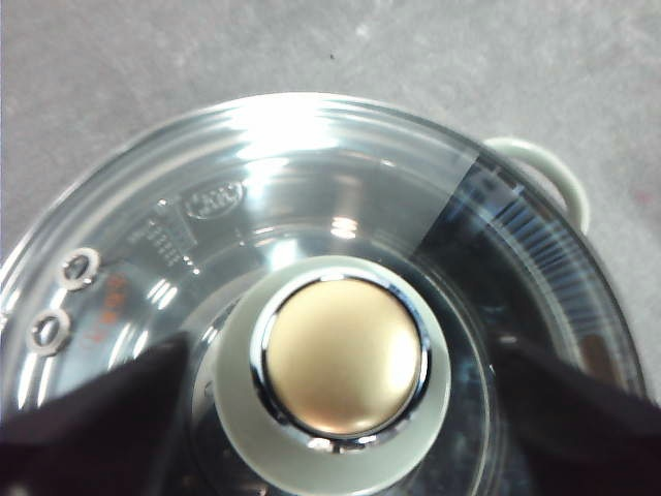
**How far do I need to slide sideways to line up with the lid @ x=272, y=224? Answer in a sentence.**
Lining my fingers up with the lid @ x=272, y=224 takes a sideways move of 3.1 centimeters left.

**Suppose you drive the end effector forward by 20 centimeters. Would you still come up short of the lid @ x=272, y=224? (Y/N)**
N

